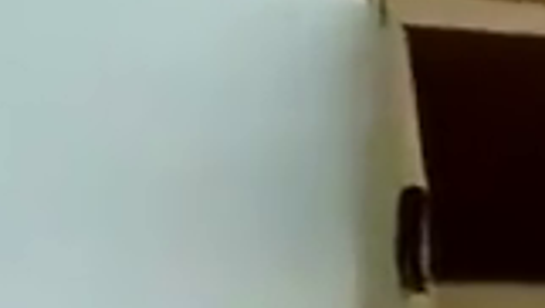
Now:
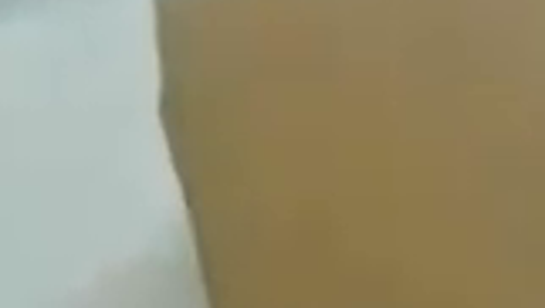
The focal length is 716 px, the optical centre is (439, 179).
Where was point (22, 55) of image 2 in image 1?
out of view
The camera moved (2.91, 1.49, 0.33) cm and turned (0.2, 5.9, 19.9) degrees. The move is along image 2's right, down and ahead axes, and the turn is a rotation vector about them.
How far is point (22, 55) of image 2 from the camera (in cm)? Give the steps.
Match in image 1: out of view, so can't triangulate
Depth by eye ≈ 33.0 cm
